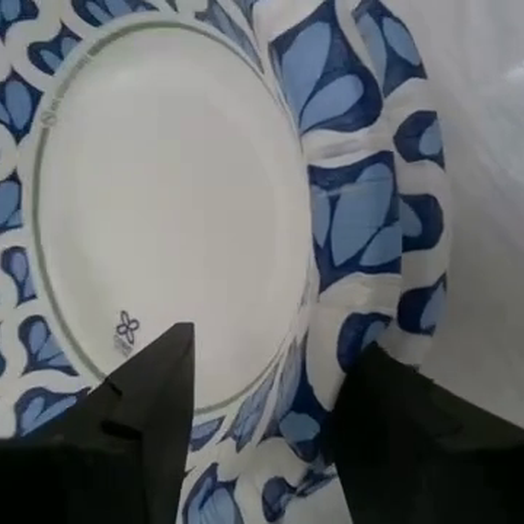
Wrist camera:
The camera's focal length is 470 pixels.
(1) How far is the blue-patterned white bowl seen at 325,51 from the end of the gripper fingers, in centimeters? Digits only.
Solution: 6.3
